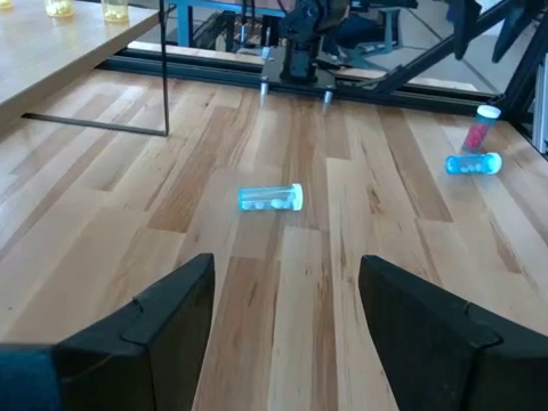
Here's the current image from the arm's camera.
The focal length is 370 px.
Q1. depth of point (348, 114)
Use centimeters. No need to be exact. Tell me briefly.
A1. Point (348, 114) sits about 59 cm away.

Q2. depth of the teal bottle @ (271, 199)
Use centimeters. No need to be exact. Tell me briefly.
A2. The teal bottle @ (271, 199) sits about 37 cm away.

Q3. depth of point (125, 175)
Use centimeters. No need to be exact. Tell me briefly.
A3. Point (125, 175) sits about 40 cm away.

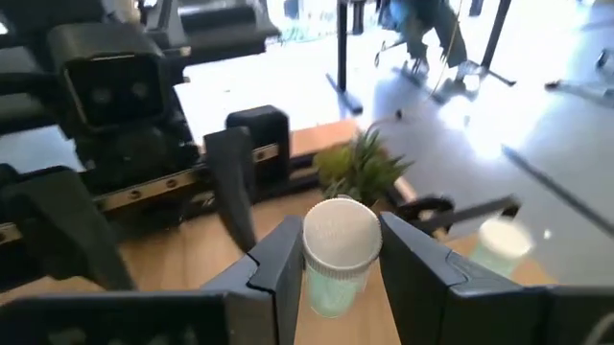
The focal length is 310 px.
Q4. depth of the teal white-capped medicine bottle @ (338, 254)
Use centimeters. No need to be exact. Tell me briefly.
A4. The teal white-capped medicine bottle @ (338, 254) sits about 10 cm away.

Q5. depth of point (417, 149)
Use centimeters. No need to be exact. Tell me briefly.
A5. Point (417, 149) sits about 198 cm away.

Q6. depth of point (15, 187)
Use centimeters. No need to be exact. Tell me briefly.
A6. Point (15, 187) sits about 14 cm away.

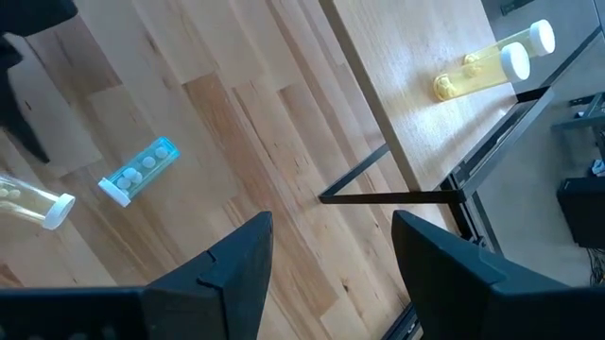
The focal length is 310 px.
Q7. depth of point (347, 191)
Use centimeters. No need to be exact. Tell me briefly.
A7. Point (347, 191) sits about 39 cm away.

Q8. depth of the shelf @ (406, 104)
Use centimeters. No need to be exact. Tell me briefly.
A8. The shelf @ (406, 104) sits about 24 cm away.

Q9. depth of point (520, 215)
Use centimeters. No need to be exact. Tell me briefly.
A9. Point (520, 215) sits about 223 cm away.

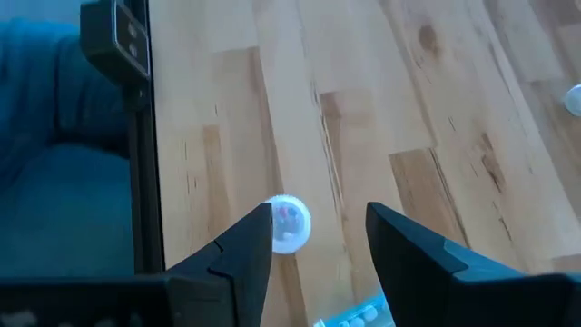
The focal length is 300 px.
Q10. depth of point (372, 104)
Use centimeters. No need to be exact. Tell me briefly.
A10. Point (372, 104) sits about 25 cm away.

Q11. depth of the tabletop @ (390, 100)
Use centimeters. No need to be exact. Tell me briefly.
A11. The tabletop @ (390, 100) sits about 25 cm away.

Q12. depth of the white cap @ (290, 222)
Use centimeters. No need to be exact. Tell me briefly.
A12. The white cap @ (290, 222) sits about 22 cm away.

